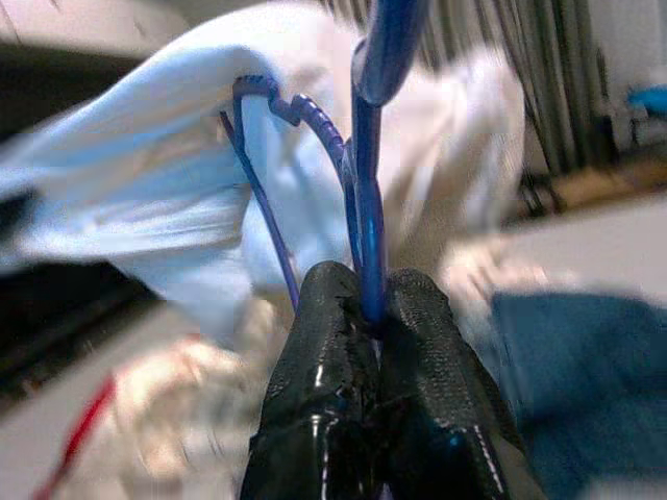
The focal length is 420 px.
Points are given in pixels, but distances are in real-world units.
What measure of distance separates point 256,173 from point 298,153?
28mm

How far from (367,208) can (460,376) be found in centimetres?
3.3

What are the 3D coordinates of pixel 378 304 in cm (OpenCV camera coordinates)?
(0.8, 1.0, 7.6)

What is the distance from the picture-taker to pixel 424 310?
0.241 ft

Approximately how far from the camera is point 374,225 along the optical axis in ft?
0.25

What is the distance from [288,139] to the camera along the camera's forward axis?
14.1 cm

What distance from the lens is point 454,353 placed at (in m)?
0.06

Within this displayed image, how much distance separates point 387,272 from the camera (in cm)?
8.0

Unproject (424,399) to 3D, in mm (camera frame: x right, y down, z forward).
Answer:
(13, 21, 59)

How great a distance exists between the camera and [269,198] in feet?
0.53

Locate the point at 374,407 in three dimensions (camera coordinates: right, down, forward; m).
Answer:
(0.006, 0.023, 0.060)

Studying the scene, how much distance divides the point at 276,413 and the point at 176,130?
0.488ft

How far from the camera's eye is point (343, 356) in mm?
62

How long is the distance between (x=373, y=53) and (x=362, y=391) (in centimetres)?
4.8

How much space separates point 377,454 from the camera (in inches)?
2.30

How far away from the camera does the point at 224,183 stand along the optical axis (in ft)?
0.61
